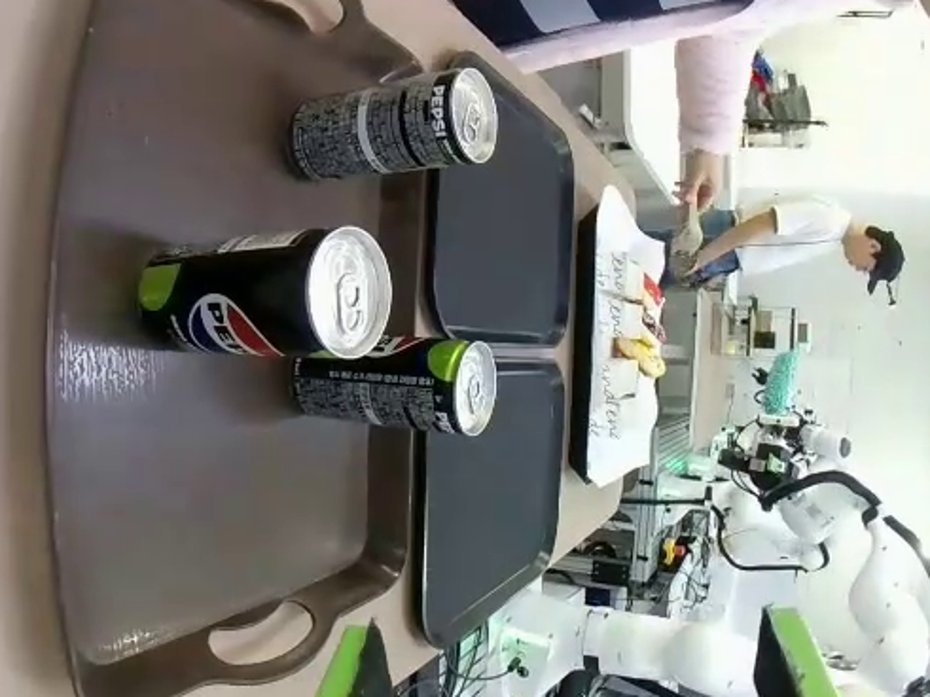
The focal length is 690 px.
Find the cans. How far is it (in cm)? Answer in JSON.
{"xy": [275, 296], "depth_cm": 26.9}
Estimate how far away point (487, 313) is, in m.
0.63
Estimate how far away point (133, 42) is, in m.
0.28
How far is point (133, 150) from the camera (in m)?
0.29
